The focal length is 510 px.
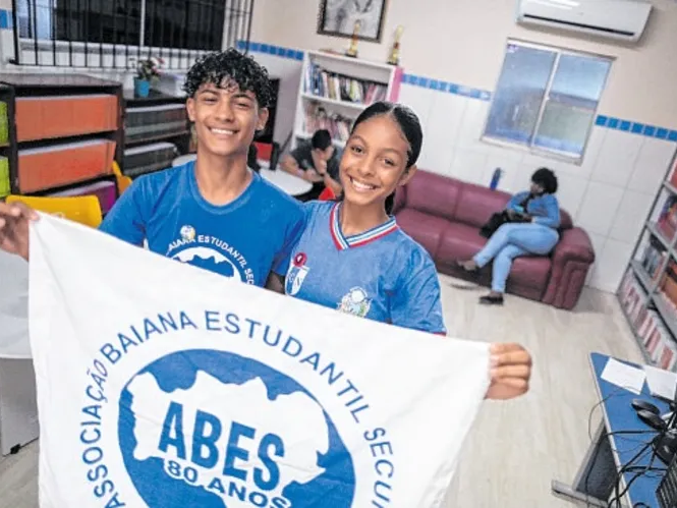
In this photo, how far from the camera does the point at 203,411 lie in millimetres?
1087

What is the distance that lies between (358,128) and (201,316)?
0.56 metres

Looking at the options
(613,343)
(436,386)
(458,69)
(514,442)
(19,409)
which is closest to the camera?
(436,386)

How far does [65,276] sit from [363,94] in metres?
4.61

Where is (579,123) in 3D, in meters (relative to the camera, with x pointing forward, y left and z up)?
(5.55, -2.65, 1.43)

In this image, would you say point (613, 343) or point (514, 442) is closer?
point (514, 442)

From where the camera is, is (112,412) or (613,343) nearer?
(112,412)

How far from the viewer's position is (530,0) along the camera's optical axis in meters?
4.56

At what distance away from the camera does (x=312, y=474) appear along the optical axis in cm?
106

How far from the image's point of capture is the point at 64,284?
43.1 inches

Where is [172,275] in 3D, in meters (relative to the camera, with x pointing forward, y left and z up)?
(1.03, 0.33, -0.04)

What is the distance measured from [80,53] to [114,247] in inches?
139

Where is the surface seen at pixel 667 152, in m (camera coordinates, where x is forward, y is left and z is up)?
(4.81, -3.14, 0.97)

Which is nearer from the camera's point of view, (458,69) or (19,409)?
(19,409)

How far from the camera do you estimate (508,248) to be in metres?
4.56

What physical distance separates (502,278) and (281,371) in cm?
384

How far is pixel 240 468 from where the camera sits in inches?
42.8

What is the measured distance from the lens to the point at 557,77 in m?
4.90

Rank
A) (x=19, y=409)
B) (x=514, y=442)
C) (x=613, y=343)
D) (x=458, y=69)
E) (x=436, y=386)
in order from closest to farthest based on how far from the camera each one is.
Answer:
(x=436, y=386) → (x=19, y=409) → (x=514, y=442) → (x=613, y=343) → (x=458, y=69)

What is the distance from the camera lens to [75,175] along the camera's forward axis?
140 inches

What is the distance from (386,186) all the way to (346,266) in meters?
0.21

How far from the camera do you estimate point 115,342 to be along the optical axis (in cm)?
109

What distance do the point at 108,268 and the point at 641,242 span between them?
5.33 metres
